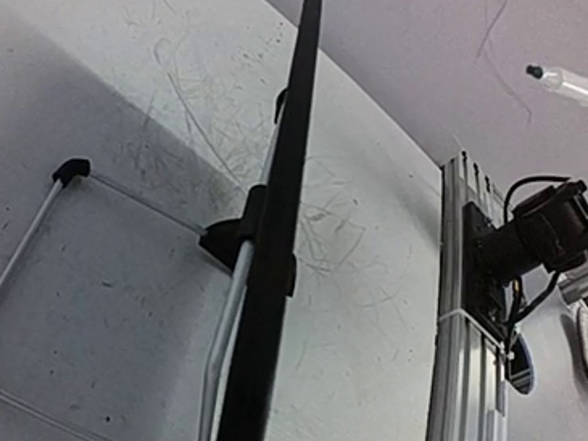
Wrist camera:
Along the optical axis, point 458,103 is offset behind point 398,382 by 0.275 metres.
Checking point 324,290 against point 239,87, the one with less depth is point 324,290.
As the crow flies, point 398,382 to point 239,87 is 0.295 metres.
